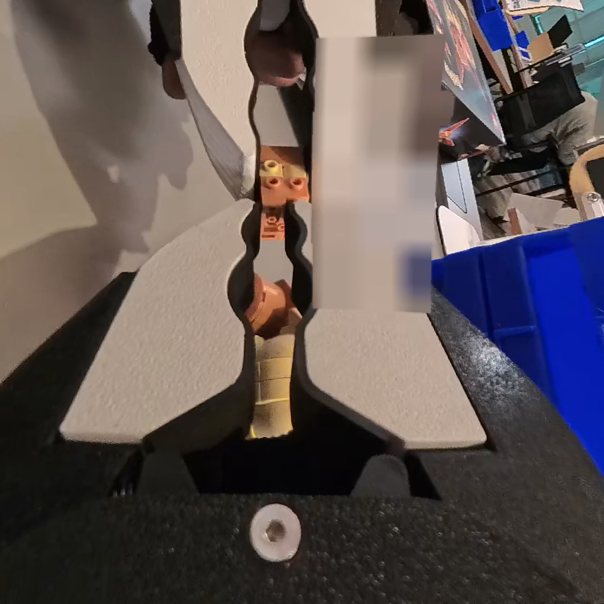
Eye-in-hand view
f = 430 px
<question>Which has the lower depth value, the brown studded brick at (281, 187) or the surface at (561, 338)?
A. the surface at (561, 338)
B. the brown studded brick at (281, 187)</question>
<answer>B</answer>
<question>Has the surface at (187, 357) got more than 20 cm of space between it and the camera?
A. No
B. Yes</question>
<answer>A</answer>
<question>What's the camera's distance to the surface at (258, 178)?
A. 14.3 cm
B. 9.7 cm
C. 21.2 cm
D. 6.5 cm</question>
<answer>A</answer>
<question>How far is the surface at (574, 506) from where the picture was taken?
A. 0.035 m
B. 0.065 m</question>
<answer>B</answer>
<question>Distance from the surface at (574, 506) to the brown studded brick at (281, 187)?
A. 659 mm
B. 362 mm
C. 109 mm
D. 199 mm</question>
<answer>C</answer>
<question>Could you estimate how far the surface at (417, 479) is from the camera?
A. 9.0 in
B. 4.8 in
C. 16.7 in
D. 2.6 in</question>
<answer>D</answer>
